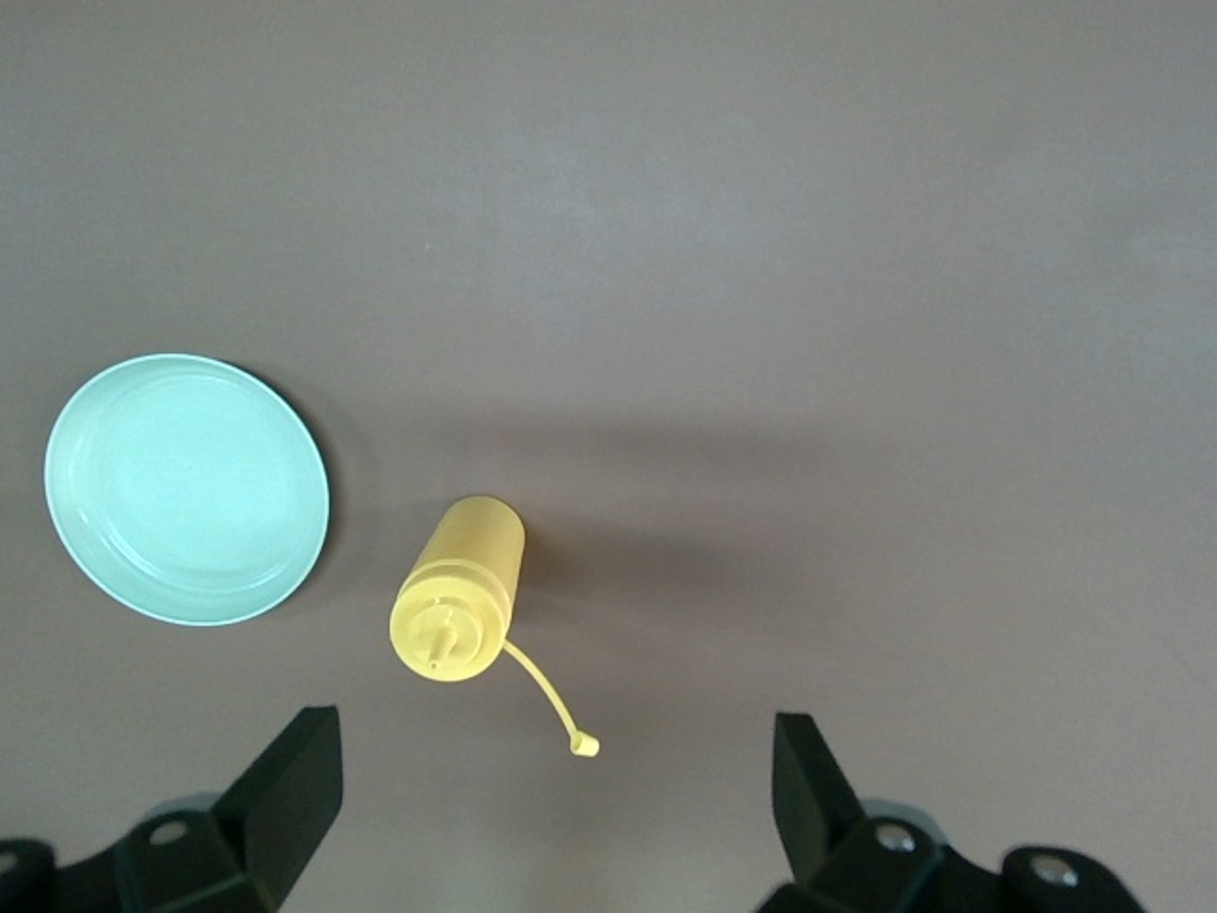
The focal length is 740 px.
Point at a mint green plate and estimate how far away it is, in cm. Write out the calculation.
Position in the image: (187, 493)
Edges: (46, 489), (328, 489)
Apparent span = 328 − 46 = 282 px
Real span ≈ 19.8 cm
Distance from the camera = focal length × real span ÷ apparent span = 740 × 19.8 ÷ 282 = 52.0 cm
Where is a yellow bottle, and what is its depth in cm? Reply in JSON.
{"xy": [449, 619], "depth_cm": 38.1}
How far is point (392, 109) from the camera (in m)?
0.491
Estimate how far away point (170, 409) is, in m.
0.524
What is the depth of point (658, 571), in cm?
56.0
